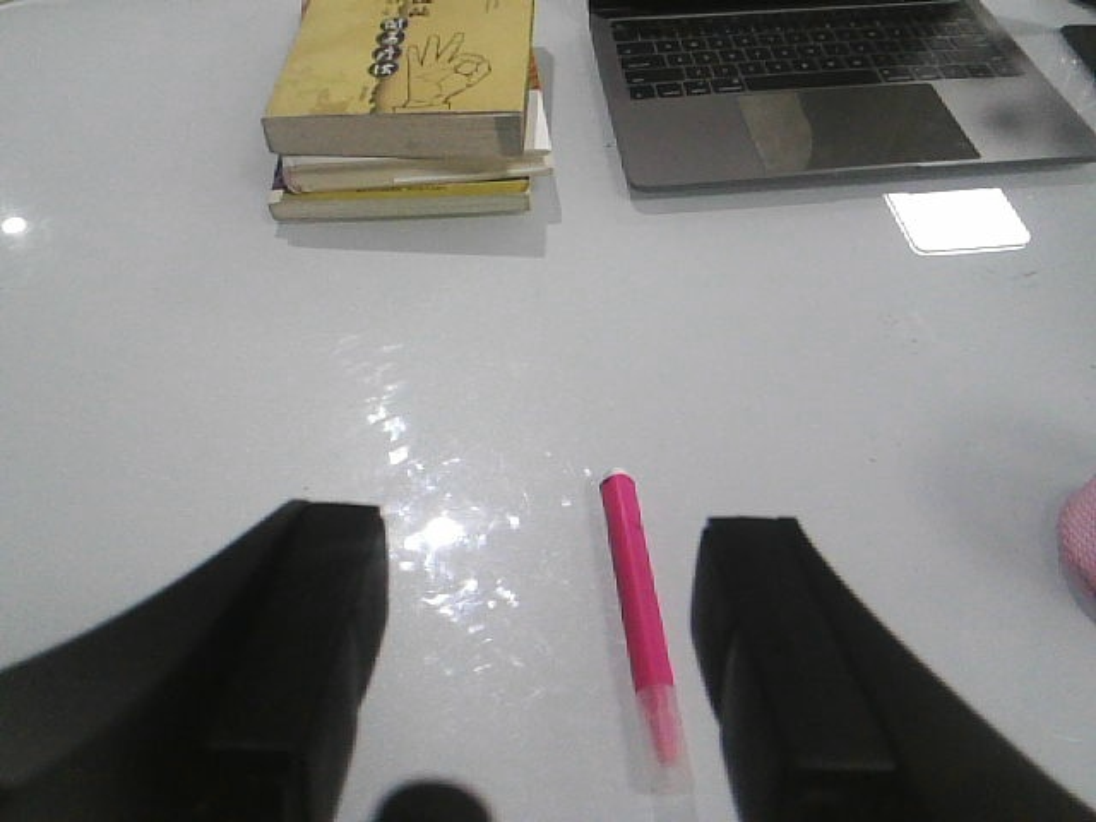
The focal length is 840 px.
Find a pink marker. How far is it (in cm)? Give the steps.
Pixel: (653, 675)
Endpoints: (616, 469), (672, 788)
Span in the image = √((672 − 616)² + (788 − 469)²) = 324 px
True span ≈ 12.5 cm
Depth = focal length × true span ÷ span in the image = 840 × 12.5 ÷ 324 = 32.4 cm
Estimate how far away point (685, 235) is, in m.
0.492
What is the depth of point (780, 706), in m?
0.079
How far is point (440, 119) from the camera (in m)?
0.459
